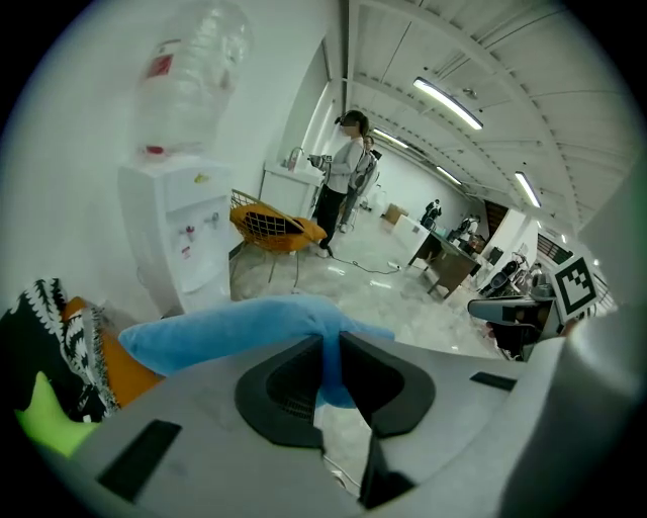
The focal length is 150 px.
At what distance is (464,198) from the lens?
4.580 m

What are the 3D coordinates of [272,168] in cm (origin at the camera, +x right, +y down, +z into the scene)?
(-46.4, -78.3, 115.5)

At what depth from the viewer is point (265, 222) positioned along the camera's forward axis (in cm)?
61.9

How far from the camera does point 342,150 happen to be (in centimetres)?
123.9

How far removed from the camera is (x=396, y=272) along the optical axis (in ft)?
7.127

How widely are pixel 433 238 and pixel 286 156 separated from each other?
2.509 m

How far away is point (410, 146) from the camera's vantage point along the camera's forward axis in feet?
12.465

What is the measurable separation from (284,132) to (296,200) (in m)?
0.709

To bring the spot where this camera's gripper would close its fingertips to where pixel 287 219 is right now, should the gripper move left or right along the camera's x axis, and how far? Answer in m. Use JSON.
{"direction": "left", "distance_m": 0.165}

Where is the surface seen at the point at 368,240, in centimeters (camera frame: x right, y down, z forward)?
(80.5, -38.2, 289.4)

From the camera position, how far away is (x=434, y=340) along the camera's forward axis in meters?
1.249

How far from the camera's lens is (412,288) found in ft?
6.354

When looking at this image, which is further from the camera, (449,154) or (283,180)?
(449,154)

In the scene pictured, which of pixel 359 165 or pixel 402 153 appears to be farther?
pixel 402 153

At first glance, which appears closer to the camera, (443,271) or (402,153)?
(443,271)

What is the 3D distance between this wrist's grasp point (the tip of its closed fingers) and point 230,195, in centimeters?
60.2

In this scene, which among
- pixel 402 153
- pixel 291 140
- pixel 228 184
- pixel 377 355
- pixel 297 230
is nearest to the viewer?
pixel 377 355

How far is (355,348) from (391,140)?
5.770m

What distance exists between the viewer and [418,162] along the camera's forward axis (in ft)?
14.469

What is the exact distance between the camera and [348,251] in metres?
2.176

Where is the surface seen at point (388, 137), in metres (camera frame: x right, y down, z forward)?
(1.870, -3.727, 3.723)

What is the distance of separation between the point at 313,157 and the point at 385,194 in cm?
492.6

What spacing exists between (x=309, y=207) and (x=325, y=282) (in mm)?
763

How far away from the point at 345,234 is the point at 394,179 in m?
3.949

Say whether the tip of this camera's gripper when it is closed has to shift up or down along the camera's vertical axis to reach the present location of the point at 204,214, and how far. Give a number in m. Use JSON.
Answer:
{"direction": "up", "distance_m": 0.197}

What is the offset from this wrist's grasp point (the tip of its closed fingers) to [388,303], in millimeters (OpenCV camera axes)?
(637, 396, 1396)

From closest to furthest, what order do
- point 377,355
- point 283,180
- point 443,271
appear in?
point 377,355 → point 283,180 → point 443,271
